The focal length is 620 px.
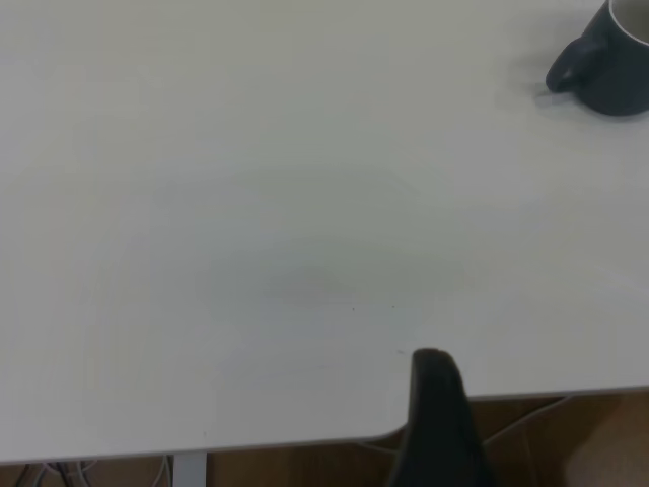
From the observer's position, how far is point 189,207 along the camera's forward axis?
52.7 cm

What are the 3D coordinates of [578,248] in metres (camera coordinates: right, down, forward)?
(0.202, -0.002, 0.512)

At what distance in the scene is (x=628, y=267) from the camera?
19.89 inches

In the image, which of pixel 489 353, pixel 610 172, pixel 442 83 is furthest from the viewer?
pixel 442 83

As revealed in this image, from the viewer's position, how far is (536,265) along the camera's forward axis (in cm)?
50.5

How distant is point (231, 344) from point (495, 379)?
0.20 metres

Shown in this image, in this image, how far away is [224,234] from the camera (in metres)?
0.52

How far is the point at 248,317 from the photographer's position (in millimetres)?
486

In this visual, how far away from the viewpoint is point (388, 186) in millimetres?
537

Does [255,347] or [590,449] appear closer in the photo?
[255,347]

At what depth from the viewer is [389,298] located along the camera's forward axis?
493mm

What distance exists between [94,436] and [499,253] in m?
0.34

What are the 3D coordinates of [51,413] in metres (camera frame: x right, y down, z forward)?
(-0.203, 0.118, 0.455)

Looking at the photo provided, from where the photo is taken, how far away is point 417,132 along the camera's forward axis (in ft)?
1.84

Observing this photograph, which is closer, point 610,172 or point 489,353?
point 489,353

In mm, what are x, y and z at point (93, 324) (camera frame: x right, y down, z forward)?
(-183, 57, 483)

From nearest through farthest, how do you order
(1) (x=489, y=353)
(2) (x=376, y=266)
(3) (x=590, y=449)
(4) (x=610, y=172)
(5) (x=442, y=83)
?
(1) (x=489, y=353) < (2) (x=376, y=266) < (4) (x=610, y=172) < (5) (x=442, y=83) < (3) (x=590, y=449)

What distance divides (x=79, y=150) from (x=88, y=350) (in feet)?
0.60

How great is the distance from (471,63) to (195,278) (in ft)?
1.08

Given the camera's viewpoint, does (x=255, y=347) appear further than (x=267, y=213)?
No

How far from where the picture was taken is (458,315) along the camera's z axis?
487mm

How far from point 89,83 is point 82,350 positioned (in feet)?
0.84

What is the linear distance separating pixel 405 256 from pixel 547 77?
212 mm
